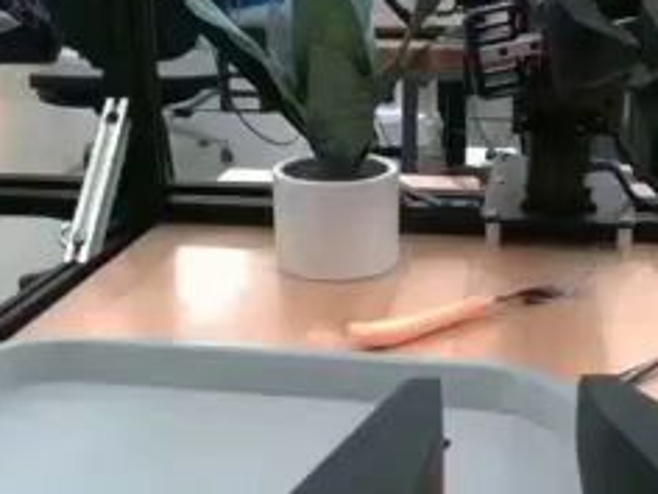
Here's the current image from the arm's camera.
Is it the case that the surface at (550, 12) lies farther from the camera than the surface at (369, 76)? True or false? false
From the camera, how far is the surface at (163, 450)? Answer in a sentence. From where the picture was taken, the surface at (163, 450) is about 0.456m away.
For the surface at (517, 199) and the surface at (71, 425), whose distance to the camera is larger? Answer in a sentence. Looking at the surface at (517, 199) and the surface at (71, 425), the one further back is the surface at (517, 199).
